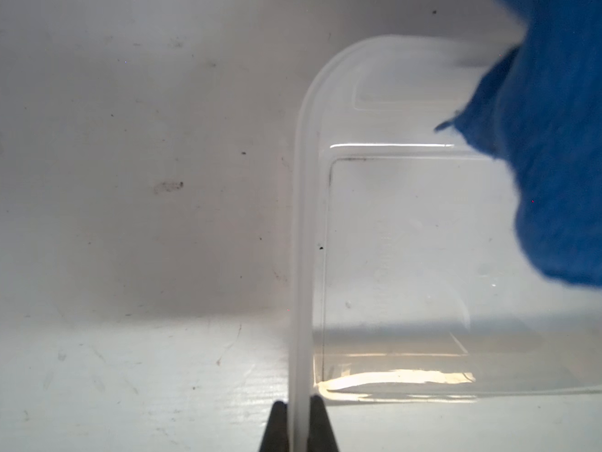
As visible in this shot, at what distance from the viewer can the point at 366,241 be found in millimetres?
137

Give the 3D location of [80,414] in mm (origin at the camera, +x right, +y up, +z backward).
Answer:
(-97, -78, -128)

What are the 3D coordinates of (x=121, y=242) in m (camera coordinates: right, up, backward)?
(-0.076, -0.007, -0.127)

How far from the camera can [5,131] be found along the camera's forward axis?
119mm

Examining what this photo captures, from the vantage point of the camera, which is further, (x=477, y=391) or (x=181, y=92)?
(x=477, y=391)

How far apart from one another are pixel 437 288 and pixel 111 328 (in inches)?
5.74

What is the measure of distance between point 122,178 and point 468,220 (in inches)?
5.93

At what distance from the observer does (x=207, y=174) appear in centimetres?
13.0

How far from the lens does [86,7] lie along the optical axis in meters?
0.120

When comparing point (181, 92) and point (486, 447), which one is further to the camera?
point (486, 447)

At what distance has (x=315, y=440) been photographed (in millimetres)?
73

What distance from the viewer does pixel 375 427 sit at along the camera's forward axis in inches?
5.73

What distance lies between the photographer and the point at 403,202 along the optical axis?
5.39 inches

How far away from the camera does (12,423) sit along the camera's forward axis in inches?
4.90

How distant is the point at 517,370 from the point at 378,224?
0.099 meters

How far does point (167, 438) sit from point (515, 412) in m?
0.169

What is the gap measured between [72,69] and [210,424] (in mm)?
154

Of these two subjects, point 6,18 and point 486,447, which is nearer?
point 6,18

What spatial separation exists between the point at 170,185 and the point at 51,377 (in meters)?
0.093

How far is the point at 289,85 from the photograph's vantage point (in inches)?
5.19

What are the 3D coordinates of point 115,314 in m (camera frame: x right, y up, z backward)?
(-0.081, -0.036, -0.128)
